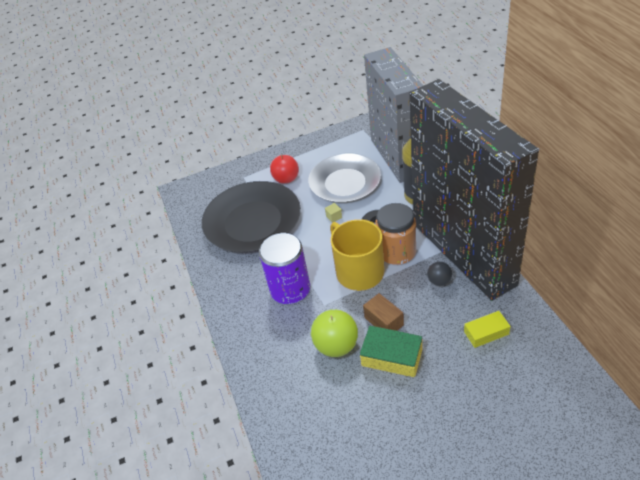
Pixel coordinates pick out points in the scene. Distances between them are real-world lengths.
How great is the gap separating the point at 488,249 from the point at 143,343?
5.240 feet

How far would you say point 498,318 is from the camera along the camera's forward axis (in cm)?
104.1

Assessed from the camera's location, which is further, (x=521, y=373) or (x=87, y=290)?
(x=87, y=290)

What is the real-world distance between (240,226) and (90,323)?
1.35 metres

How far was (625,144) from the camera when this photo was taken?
1279 mm

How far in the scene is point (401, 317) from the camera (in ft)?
3.48

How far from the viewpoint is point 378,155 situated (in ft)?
4.56

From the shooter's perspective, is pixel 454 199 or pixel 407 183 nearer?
pixel 454 199

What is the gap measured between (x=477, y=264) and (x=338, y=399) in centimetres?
31.9

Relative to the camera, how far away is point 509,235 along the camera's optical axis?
99.2 cm

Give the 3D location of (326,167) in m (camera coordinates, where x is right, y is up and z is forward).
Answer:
(0.014, 0.152, 1.366)

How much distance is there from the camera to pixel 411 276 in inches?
45.34

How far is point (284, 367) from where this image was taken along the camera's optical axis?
1054 mm

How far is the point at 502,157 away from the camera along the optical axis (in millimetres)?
890

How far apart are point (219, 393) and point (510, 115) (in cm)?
124.5

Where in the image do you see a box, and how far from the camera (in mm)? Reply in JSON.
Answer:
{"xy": [471, 186], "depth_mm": 984}

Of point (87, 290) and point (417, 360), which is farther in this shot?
point (87, 290)

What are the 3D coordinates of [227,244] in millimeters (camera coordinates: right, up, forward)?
(-176, -9, 1241)
